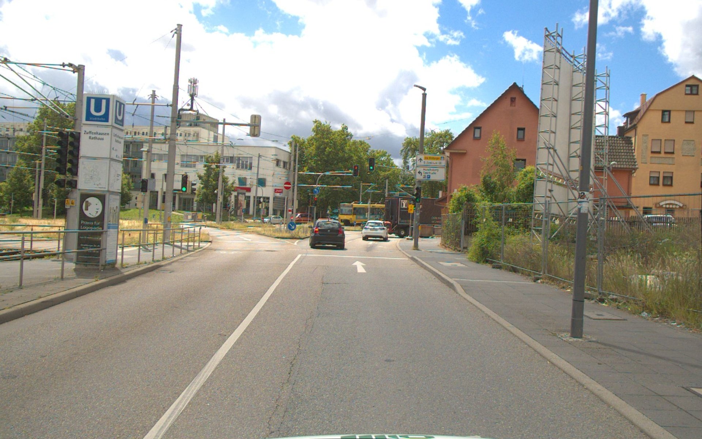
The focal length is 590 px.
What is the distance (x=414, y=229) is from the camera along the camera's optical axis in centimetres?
4910

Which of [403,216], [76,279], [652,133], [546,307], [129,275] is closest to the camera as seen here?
[546,307]

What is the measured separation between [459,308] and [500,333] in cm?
215

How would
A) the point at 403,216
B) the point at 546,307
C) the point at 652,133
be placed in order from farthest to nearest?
the point at 652,133
the point at 403,216
the point at 546,307

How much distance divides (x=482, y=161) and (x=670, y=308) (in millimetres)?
34344

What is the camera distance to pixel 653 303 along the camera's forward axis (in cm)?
1005

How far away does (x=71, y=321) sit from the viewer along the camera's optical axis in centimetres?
804

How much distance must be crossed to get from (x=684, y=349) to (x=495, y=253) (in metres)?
13.2

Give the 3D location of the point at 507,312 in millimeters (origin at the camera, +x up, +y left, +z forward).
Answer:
(-1535, -2506, 9800)

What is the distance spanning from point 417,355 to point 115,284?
786 cm

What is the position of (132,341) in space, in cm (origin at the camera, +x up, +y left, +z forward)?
(-143, 268, 708)

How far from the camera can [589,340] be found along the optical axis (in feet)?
25.2

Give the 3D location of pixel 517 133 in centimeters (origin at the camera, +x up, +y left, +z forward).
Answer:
(572, -1173, 4302)

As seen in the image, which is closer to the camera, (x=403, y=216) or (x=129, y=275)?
(x=129, y=275)

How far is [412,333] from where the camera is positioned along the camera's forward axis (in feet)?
25.9

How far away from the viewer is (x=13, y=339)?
6926mm

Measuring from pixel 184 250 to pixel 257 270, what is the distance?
8831mm

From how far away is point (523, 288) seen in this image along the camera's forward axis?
43.4 feet

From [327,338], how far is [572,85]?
17655 mm

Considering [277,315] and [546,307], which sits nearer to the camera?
[277,315]

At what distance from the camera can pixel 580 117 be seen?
22.5 meters

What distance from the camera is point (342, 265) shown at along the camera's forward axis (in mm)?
19138

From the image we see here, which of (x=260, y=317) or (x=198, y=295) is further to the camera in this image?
(x=198, y=295)
